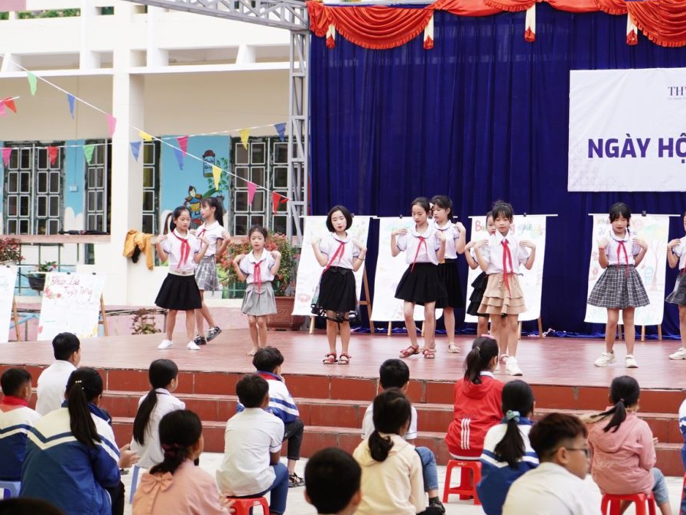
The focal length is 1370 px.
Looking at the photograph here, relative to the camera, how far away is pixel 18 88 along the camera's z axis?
20.1 m

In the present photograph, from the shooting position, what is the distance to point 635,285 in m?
10.2

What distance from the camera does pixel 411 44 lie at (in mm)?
13773

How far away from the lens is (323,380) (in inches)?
382

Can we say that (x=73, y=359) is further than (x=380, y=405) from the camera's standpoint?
Yes

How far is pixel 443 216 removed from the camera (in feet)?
36.4

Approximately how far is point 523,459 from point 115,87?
14.0 metres

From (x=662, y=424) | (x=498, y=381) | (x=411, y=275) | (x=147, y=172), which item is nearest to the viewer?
(x=498, y=381)

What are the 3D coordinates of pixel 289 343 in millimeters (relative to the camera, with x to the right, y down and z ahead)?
(-488, 782, 12528)

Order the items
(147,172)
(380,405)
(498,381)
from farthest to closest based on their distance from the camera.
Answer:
(147,172), (498,381), (380,405)

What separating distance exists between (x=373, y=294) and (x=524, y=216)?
67.1 inches

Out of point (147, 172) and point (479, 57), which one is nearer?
point (479, 57)

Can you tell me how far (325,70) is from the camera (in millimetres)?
14191

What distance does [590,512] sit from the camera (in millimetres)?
3911

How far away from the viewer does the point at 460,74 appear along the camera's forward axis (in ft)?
44.7

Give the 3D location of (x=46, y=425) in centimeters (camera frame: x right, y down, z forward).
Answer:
(-116, 65, 538)

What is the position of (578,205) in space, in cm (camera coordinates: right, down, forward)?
(228, -50, 1314)

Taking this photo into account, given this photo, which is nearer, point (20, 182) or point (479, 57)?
point (479, 57)

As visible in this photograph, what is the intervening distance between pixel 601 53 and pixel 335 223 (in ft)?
12.8

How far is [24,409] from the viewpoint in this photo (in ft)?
20.8

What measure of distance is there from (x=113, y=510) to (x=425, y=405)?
3634mm

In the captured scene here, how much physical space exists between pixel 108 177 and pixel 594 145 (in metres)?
9.13

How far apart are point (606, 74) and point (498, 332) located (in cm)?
369
